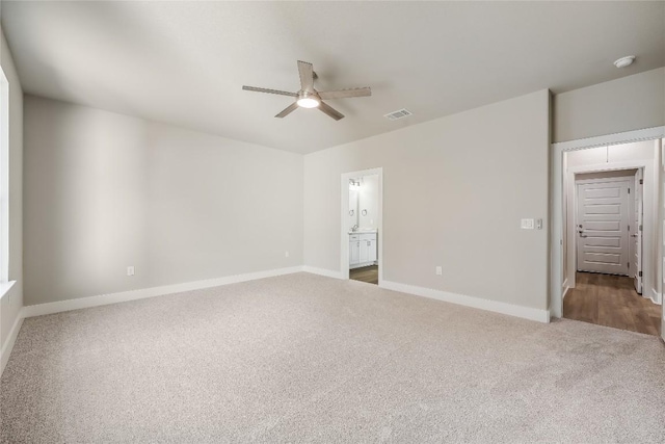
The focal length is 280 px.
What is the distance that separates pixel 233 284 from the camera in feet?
17.0

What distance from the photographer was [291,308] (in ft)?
12.5

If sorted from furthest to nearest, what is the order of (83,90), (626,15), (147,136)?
(147,136), (83,90), (626,15)

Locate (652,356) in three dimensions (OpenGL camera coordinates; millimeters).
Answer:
(2777, -1165, -2445)

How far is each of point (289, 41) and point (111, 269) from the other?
3951mm

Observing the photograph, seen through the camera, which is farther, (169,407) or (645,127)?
(645,127)

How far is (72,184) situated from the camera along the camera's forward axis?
3.77 m

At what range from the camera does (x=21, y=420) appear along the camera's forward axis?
1.65 metres

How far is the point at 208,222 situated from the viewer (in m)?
5.04

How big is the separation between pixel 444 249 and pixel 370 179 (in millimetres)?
3990

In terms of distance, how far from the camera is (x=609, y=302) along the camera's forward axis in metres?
4.13

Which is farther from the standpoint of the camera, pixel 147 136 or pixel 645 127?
pixel 147 136

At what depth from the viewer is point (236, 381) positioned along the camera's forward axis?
207cm

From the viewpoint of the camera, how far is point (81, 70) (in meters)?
2.90

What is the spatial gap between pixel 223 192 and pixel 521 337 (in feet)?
16.1

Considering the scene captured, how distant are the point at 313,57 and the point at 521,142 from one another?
108 inches

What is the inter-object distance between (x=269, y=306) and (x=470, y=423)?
9.19 ft

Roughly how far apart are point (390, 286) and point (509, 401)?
10.1 feet

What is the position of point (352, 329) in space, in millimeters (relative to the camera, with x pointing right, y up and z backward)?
(221, -1169, -3072)

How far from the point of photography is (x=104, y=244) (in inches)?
157

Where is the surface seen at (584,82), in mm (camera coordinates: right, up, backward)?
(2832, 1565, -3162)

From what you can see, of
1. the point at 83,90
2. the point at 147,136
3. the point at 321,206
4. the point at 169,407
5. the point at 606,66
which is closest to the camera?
the point at 169,407

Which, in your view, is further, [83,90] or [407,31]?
[83,90]
